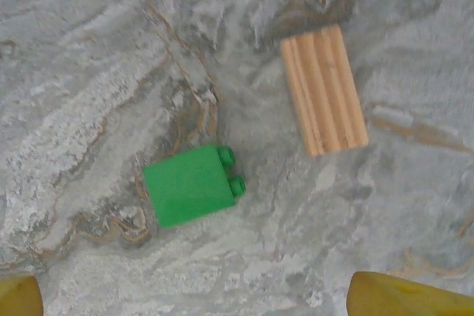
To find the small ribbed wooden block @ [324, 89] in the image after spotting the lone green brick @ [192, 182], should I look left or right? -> Right
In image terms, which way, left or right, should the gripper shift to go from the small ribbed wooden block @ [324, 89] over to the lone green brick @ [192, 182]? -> Left
